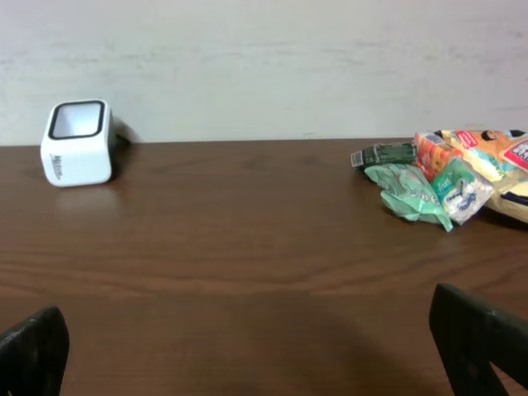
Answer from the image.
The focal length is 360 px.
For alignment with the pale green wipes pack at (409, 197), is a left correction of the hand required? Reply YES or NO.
NO
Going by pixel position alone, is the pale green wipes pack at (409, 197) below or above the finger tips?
above
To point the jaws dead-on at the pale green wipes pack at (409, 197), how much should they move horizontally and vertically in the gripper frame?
right: 7.4 in, down: 3.7 in
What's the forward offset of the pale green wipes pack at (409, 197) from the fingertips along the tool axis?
11.3 in
